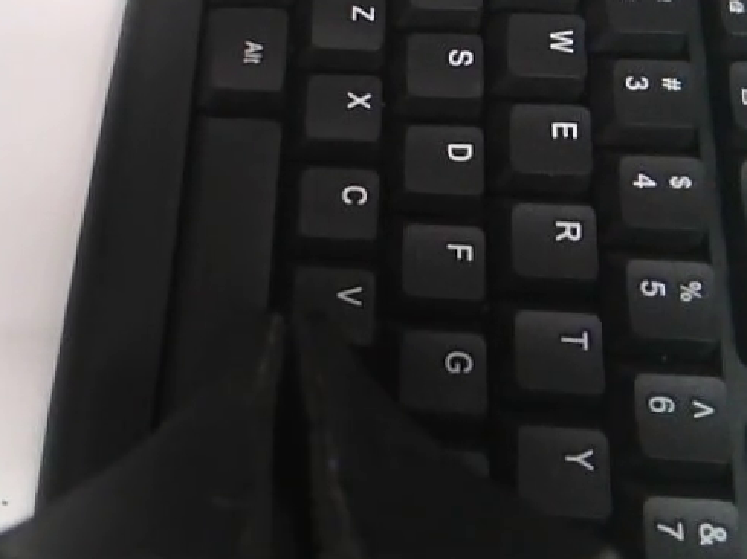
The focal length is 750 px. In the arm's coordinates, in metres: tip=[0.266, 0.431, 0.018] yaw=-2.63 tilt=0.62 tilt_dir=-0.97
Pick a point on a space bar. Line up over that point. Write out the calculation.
Space bar: pixel (226, 255)
Spot straight below the gripper: (289, 404)
Error right in the image ≈ -0.012 m
Error up in the image ≈ 0.026 m
Image right, in the arm's axes = (cos(yaw), sin(yaw)) = (cos(-2.63), sin(-2.63)) = (-0.872, -0.490)
Image up, in the arm's axes = (-sin(yaw), cos(yaw)) = (0.490, -0.872)
Move = error right × image right + error up × image up = -0.012 × (-0.872, -0.490) + 0.026 × (0.490, -0.872) = (0.023, -0.017) m
Target = tip + move = (0.266, 0.431) + (0.023, -0.017) = (0.289, 0.414) m
Distance to move = √(0.023² + (-0.017)²) = 0.029 m
Already lined up (within 0.02 m)? 0.029 ≥ 0.02, so no
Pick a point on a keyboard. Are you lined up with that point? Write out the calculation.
Keyboard: pixel (463, 150)
Spot straight below the gripper: (289, 404)
Error right in the image ≈ 0.032 m
Error up in the image ≈ 0.046 m
Image right, in the arm's axes = (cos(yaw), sin(yaw)) = (cos(-2.63), sin(-2.63)) = (-0.872, -0.490)
Image up, in the arm's axes = (-sin(yaw), cos(yaw)) = (0.490, -0.872)
Move = error right × image right + error up × image up = 0.032 × (-0.872, -0.490) + 0.046 × (0.490, -0.872) = (-0.005, -0.056) m
Target = tip + move = (0.266, 0.431) + (-0.005, -0.056) = (0.261, 0.375) m
Distance to move = √((-0.005)² + (-0.056)²) = 0.056 m
Lined up (within 0.02 m)? 0.056 ≥ 0.02, so no
